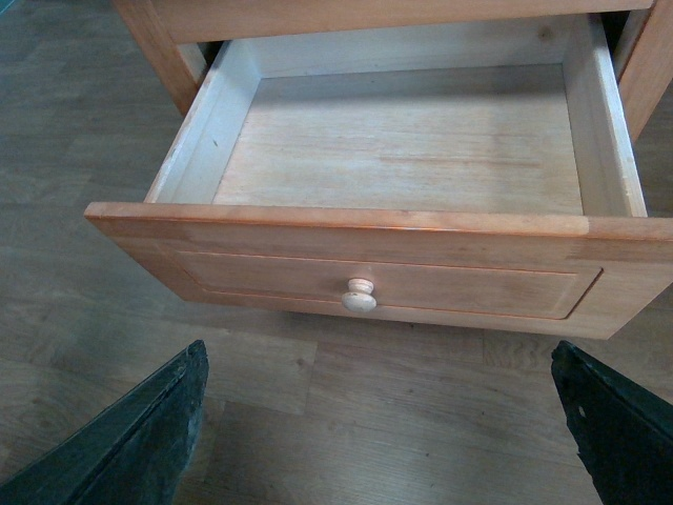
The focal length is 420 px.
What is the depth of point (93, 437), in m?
0.067
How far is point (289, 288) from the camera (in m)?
0.333
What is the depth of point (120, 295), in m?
0.763
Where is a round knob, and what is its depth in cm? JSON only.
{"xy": [359, 300], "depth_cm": 29.0}
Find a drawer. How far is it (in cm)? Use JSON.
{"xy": [447, 165], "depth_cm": 38.8}
